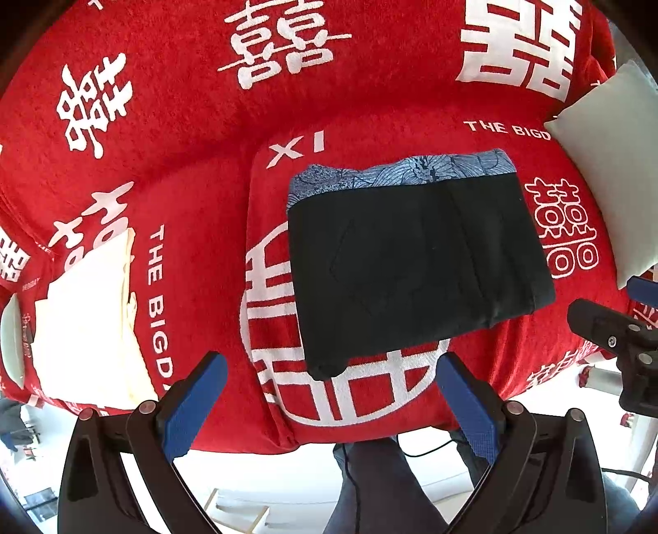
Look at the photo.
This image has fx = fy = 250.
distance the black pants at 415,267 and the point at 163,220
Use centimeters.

40.7 centimetres or so.

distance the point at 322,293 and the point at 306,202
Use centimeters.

9.4 centimetres or so.

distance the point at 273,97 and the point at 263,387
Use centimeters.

42.1 centimetres or so.

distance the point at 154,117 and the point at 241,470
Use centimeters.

119.7 centimetres or so.

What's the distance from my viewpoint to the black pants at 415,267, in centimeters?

The camera is 22.8 centimetres from the black pants at 415,267.

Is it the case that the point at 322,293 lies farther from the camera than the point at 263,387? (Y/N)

N

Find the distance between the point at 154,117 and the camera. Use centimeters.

It's 26.5 centimetres away.

